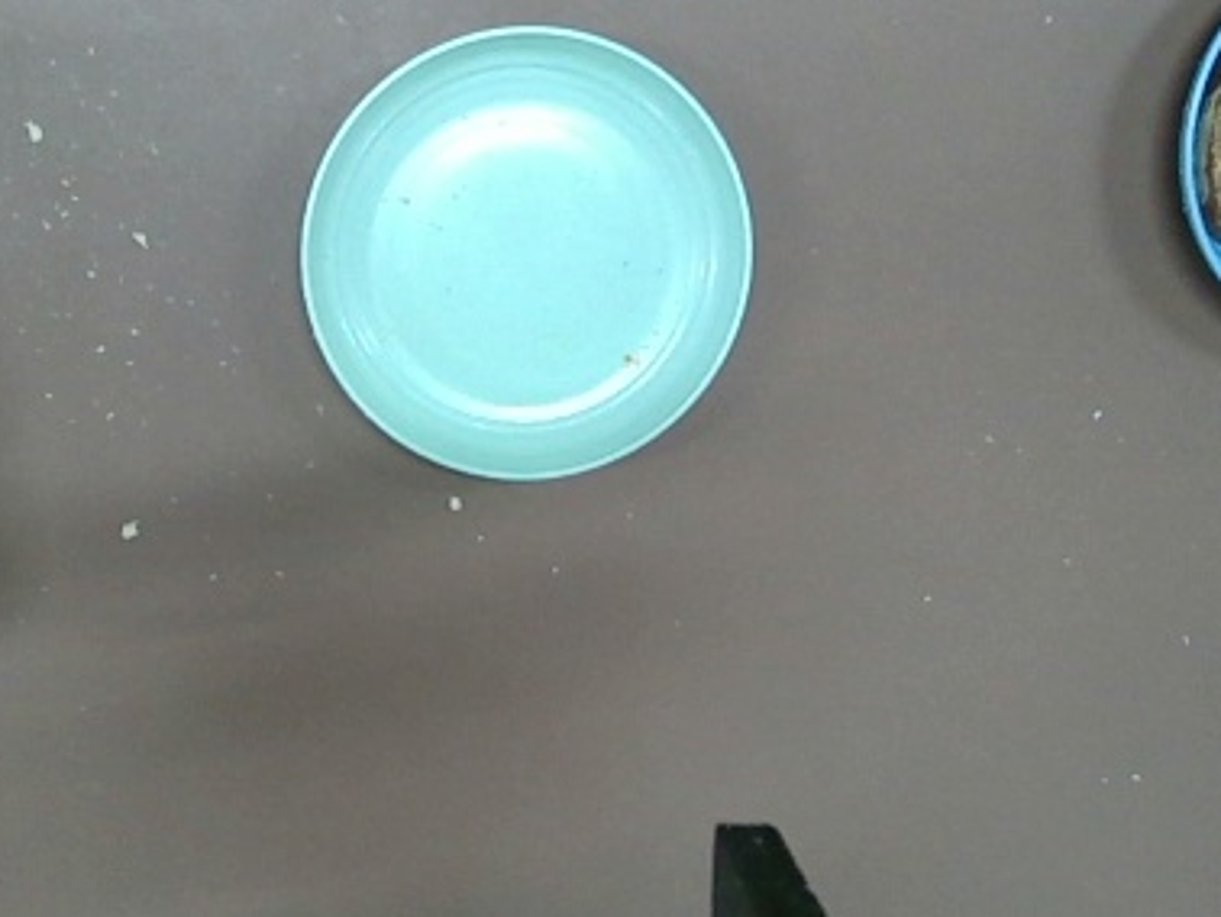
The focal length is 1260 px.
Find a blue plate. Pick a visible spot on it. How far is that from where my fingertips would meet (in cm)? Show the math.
Where the fingertips would meet: at (348, 852), depth ≈ 16.4 cm
Blue plate: at (528, 234), depth ≈ 56.7 cm
Forward = object depth - fingertip depth = 56.7 - 16.4 = 40.3 cm
Right of the fingertips ≈ 5.6 cm
Down from the fingertips ≈ -12.8 cm
Straight-line distance = √(forward² + right² + down²) = √(40.3² + 5.6² + (-12.8)²) = 42.7 cm
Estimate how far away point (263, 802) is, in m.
0.61
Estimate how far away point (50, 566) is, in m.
0.58
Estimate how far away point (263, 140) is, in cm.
56.0
